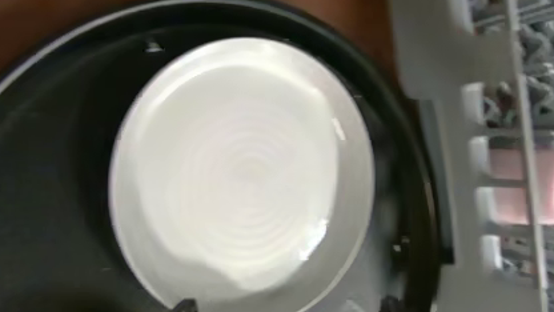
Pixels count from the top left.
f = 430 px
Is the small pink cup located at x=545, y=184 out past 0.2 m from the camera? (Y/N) Y.
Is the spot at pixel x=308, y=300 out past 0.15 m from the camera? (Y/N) Y.
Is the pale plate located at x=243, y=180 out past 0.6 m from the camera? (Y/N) N.
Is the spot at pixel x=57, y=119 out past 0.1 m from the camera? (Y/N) Y.
